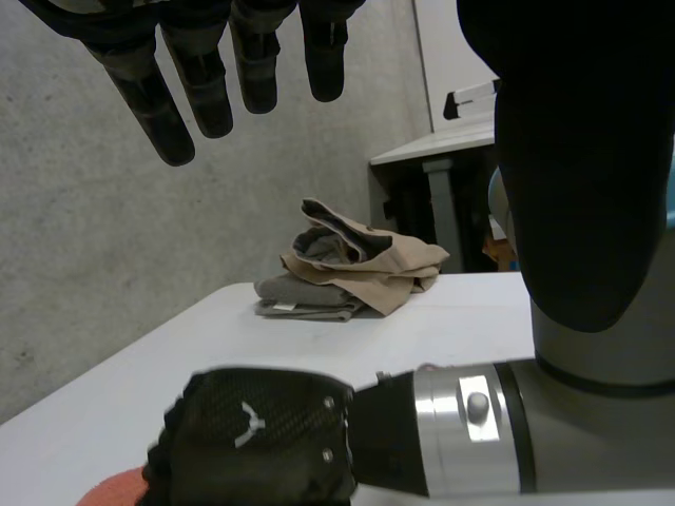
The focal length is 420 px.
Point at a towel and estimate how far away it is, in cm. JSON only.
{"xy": [381, 266], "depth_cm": 61.9}
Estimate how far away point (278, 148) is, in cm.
121.2
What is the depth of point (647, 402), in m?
0.189
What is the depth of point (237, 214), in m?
1.048
